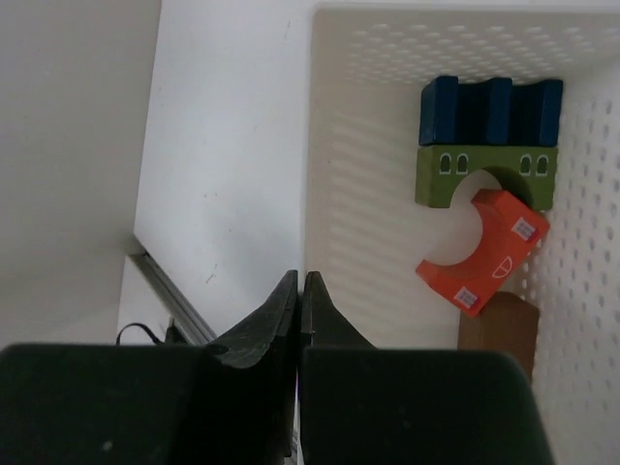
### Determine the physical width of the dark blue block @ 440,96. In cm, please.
Just about 1.8cm.

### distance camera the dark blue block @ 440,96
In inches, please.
The depth is 7.3in.

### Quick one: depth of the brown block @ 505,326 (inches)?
Around 8.0in.

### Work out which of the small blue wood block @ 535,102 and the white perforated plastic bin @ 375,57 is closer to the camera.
It's the white perforated plastic bin.

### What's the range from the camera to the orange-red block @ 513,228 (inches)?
7.7in.

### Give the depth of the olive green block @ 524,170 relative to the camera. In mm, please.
The camera is 191mm from the olive green block @ 524,170.

